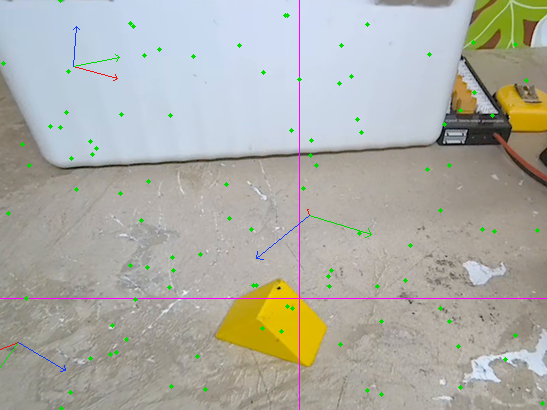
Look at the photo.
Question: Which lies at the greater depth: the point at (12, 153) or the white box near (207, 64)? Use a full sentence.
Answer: As for the point at (12, 153) and the white box near (207, 64), the farther away is the point at (12, 153).

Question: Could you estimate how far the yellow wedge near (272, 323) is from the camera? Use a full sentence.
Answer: The estimated depth of the yellow wedge near (272, 323) from the camera is 26.0 cm.

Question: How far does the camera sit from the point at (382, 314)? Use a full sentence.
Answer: The point at (382, 314) is at a depth of 28.9 cm.

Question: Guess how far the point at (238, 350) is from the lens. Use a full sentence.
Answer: The estimated depth of the point at (238, 350) from the camera is 27.7 cm.

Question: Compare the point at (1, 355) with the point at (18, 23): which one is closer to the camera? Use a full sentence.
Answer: Measured from the camera, the closer of the point at (1, 355) and the point at (18, 23) is the point at (1, 355).

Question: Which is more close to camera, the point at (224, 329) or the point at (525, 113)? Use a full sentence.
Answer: When the point at (224, 329) and the point at (525, 113) are compared by distance to the camera, the closer is the point at (224, 329).

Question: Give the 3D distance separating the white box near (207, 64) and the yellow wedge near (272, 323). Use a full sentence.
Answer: The white box near (207, 64) and the yellow wedge near (272, 323) are 17.6 cm apart.

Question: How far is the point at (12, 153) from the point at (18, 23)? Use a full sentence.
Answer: Measured in 3D, the distance from the point at (12, 153) to the point at (18, 23) is 12.3 cm.

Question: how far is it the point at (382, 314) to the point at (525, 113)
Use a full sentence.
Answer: distance from the point at (382, 314) to the point at (525, 113) is roughly 25.9 cm

